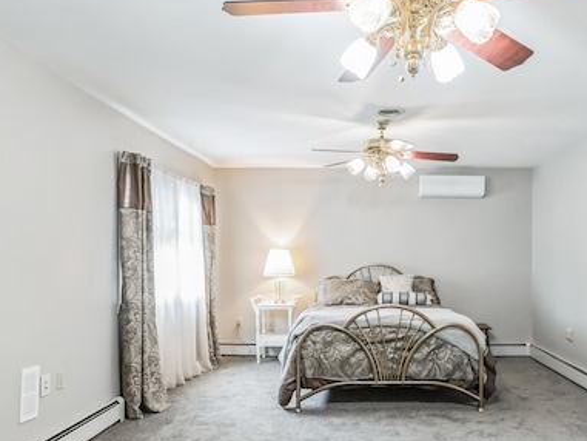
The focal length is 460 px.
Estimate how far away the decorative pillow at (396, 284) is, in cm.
521.9
